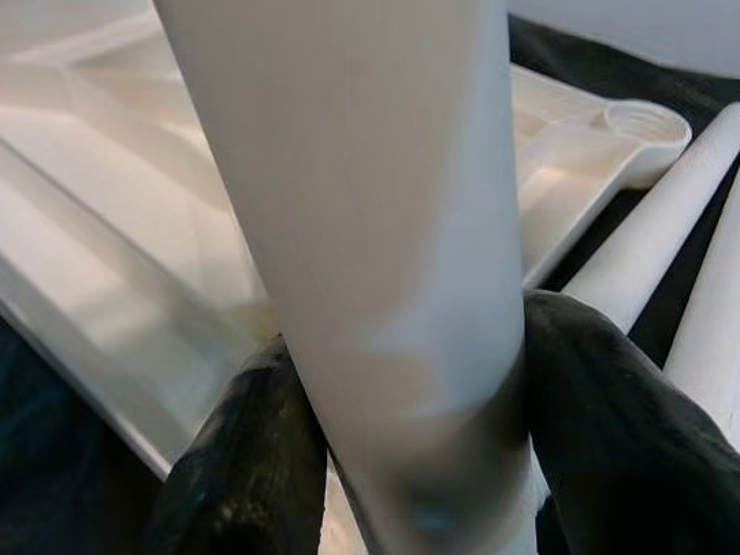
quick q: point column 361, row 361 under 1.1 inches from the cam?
no

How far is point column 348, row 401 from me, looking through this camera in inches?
2.7 inches

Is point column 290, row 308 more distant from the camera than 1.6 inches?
yes

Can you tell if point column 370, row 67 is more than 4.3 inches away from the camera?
no

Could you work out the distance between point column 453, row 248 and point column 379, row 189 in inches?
0.4 inches

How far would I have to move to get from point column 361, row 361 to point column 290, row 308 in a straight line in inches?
0.4 inches

